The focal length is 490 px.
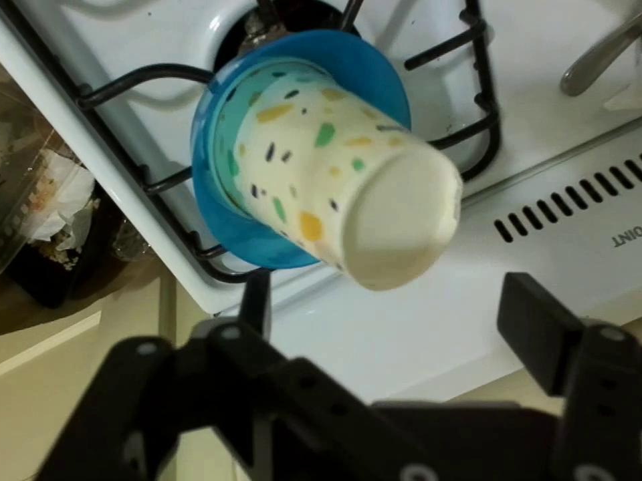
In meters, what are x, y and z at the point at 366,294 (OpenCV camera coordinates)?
(0.033, 0.039, 0.361)

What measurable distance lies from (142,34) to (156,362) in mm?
232

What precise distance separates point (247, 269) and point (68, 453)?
0.961ft

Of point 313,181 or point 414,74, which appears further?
point 414,74

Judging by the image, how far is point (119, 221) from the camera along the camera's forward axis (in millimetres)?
478

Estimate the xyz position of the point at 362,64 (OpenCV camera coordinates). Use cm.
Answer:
(1.9, -8.3, 23.3)

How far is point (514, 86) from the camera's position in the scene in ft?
1.08

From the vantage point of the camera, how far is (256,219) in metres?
0.25

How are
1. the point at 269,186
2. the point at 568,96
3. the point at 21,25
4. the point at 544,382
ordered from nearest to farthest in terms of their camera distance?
1. the point at 544,382
2. the point at 269,186
3. the point at 21,25
4. the point at 568,96

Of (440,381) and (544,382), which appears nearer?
(544,382)

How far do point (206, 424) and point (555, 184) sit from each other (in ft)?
1.06

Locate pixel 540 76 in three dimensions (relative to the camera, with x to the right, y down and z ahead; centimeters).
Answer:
(14.3, -10.7, 32.9)

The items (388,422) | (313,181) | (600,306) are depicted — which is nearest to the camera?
(388,422)

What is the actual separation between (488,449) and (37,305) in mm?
504

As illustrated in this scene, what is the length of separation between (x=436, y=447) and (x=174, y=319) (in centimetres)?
50.3

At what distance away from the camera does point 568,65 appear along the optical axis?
1.082ft

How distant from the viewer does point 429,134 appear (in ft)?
1.17

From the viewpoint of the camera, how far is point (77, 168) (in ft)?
1.57

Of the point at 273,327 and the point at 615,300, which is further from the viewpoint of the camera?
the point at 273,327

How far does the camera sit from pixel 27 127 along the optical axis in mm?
455

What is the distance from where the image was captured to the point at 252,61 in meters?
0.21

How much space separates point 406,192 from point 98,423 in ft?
0.43

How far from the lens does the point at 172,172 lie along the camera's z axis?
32.1 centimetres
